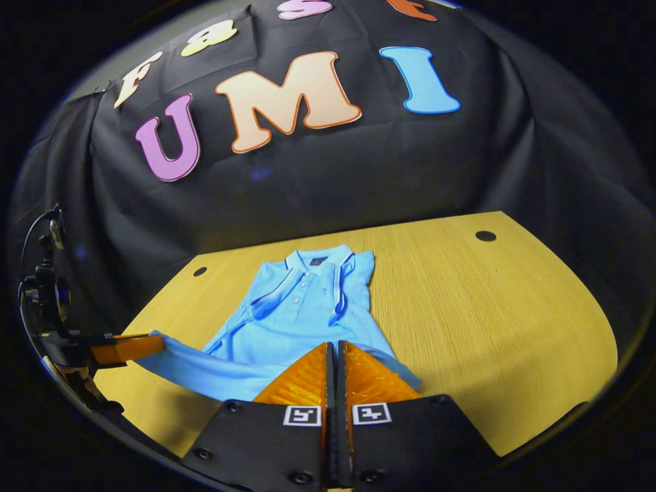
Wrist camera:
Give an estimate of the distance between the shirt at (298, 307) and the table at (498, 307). Roughly 356 millimetres.
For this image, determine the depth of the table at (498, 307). Looks like 264 millimetres.
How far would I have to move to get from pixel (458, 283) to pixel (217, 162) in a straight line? They're about 688 millimetres apart.
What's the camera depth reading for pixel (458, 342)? Close to 243 millimetres.
